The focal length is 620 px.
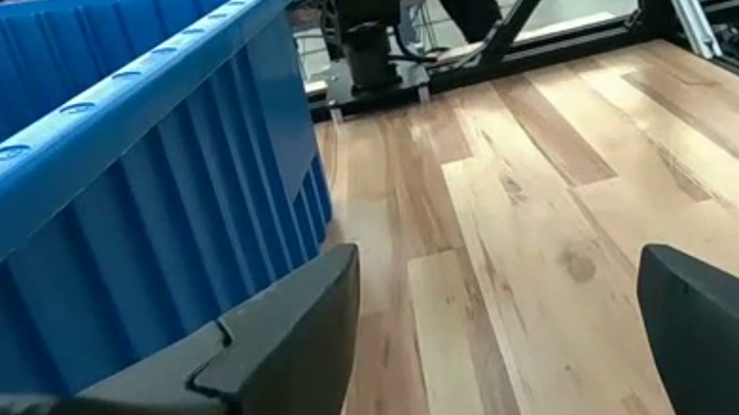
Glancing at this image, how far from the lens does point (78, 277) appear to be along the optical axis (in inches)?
7.60

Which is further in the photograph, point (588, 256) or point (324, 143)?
point (324, 143)

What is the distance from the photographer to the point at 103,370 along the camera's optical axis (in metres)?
0.203

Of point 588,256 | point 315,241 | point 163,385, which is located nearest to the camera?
point 163,385

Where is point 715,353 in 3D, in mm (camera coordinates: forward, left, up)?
(78, -46, -20)

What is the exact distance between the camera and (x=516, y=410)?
0.303m

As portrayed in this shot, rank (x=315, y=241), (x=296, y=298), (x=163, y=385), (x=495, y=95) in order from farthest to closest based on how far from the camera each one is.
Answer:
(x=495, y=95)
(x=315, y=241)
(x=296, y=298)
(x=163, y=385)

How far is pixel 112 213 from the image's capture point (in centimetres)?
21.0

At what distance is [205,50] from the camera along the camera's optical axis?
270 mm

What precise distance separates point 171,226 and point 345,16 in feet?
1.710

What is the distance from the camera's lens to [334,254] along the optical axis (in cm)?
10.1

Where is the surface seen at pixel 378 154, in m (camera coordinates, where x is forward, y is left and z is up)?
(0.636, -0.010, 0.055)

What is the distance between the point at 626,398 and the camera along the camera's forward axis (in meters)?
0.287

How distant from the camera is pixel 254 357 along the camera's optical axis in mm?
67

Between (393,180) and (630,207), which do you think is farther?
(393,180)

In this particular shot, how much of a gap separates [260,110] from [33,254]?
0.197m

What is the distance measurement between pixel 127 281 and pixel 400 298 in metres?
0.221

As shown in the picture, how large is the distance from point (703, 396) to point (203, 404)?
6.6 centimetres

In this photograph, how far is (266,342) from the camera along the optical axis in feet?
0.232

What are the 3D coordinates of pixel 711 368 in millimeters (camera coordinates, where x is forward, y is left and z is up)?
(78, -46, -22)

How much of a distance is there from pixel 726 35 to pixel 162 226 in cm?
74.1

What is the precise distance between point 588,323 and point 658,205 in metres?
0.131
